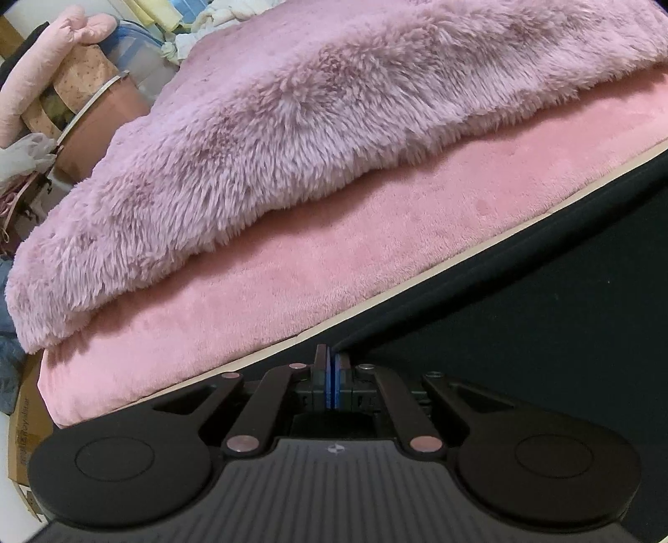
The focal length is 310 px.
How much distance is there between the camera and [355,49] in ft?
0.51

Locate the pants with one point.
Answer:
[542, 313]

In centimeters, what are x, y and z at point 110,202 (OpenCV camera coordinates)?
(-16.6, -5.7, 18.3)

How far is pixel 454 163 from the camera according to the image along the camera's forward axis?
0.19 metres

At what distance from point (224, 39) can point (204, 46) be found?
0.18m

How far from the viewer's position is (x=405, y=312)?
0.15 metres

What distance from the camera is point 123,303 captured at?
0.778 ft

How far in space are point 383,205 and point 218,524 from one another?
19.1 centimetres

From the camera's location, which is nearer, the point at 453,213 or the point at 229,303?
the point at 453,213

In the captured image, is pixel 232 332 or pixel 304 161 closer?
pixel 304 161

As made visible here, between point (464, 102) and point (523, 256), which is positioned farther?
point (464, 102)

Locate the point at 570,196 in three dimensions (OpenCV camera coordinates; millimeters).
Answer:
(159, -56, 161)

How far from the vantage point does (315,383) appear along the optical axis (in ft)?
0.34

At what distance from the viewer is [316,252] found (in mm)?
205

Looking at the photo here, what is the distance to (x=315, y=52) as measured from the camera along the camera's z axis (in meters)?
0.16

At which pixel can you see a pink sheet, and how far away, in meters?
(293, 267), 0.207 meters

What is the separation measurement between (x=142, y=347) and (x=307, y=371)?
0.660ft

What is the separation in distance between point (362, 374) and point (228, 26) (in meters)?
1.89

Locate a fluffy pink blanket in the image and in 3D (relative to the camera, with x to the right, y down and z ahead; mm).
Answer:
[293,113], at (-25, -100, 169)

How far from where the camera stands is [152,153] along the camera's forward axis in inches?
7.04
